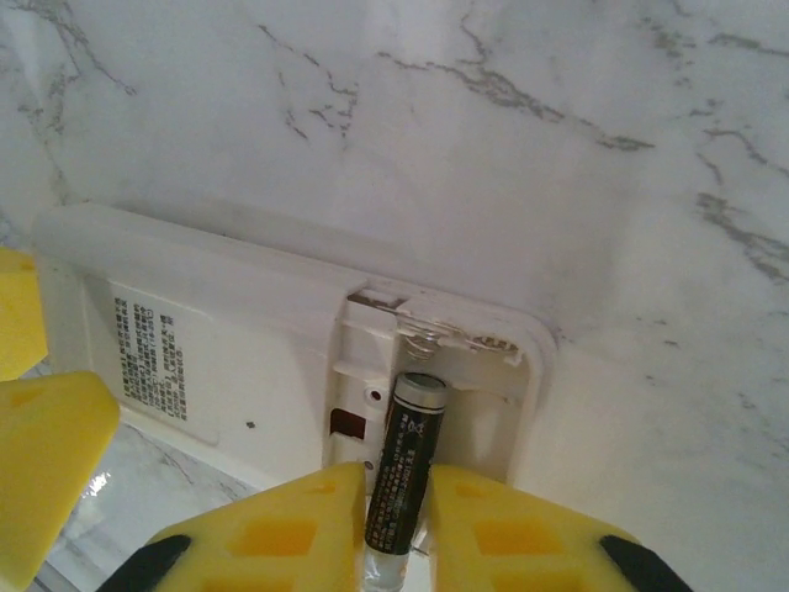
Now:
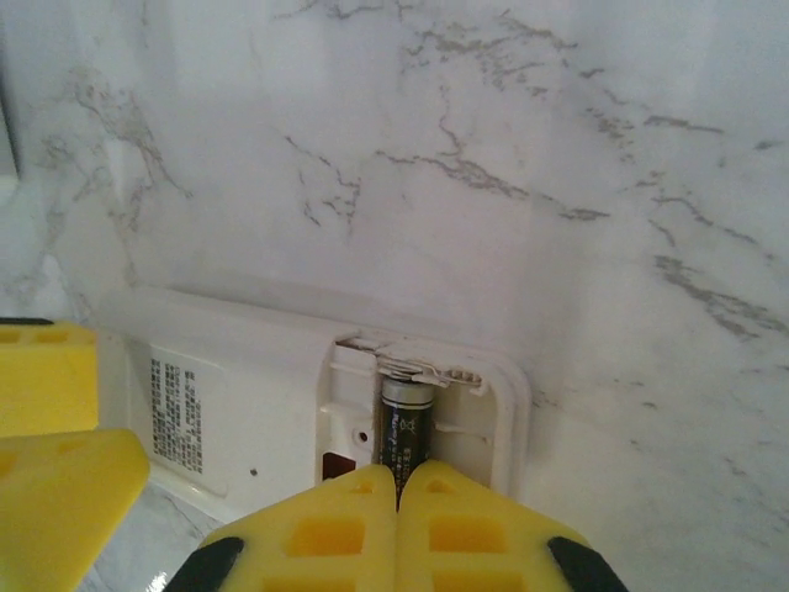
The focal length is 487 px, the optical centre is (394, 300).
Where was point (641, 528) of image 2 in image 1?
[646, 454]
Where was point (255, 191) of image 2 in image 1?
[221, 92]
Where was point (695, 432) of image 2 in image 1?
[713, 369]
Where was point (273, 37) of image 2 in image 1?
out of view
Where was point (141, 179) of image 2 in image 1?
[60, 66]
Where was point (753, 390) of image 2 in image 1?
[777, 331]
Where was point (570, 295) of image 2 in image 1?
[599, 231]
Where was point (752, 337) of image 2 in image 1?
[785, 280]
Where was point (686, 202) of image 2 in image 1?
[741, 137]
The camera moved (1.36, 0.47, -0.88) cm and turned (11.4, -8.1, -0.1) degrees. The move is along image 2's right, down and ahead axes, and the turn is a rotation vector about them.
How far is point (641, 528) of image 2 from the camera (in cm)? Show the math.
In image 1: (646, 454)
Lens distortion: small
Without the rotation = (646, 454) rotated by (-11.4, 8.1, 0.1) degrees = (771, 592)
Shift in x = 771 − 641 = 130 px
Pixels from centre = 771 − 394 = 377 px
Depth = (focal length × move right − pixels from centre × move ahead) ÷ shift = (487 × 1.36 − 377 × (-0.88)) ÷ 130 = (662.32 − (-331.76)) ÷ 130 = 994.08 ÷ 130 = 7.6 cm
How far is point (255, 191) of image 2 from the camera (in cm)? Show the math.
In image 1: (221, 92)
Lens distortion: small
Without the rotation = (221, 92) rotated by (-11.4, 8.1, 0.1) degrees = (304, 204)
Shift in x = 304 − 255 = 49 px
Pixels from centre = 304 − 394 = -90 px
Depth = (focal length × move right − pixels from centre × move ahead) ÷ shift = (487 × 1.36 − (-90) × (-0.88)) ÷ 49 = (662.32 − 79.2) ÷ 49 = 583.12 ÷ 49 = 11.9 cm
